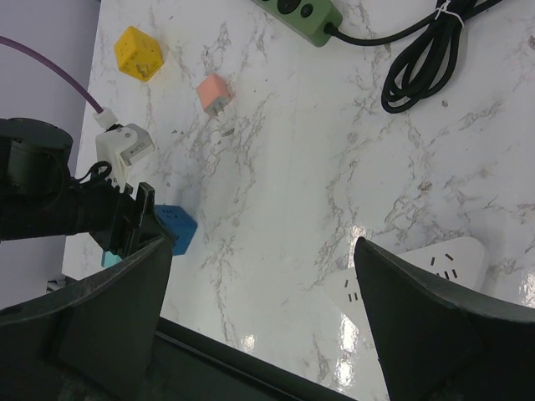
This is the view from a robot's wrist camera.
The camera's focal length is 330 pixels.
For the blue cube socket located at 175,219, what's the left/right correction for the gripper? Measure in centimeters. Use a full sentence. Relative to the jaws, the side-to-side position of the blue cube socket located at 175,219 is 13.0 cm left.
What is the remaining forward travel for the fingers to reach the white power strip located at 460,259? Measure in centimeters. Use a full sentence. To be level with the white power strip located at 460,259, the gripper must still advance 5.7 cm.
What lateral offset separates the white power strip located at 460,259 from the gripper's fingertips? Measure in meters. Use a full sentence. Measured sideways from the fingers, the position of the white power strip located at 460,259 is 0.165 m right.
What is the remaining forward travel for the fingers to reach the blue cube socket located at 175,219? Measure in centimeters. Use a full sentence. The remaining forward travel before the fingers are even with the blue cube socket located at 175,219 is 21.6 cm.
